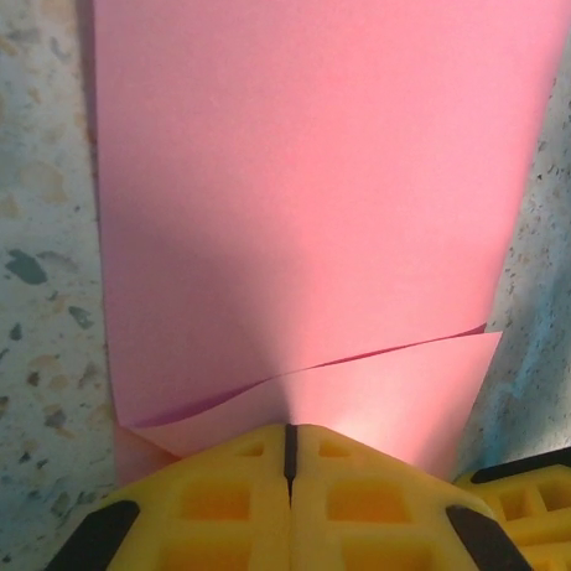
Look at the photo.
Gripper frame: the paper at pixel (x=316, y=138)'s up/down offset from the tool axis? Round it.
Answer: up: 0.06 meters
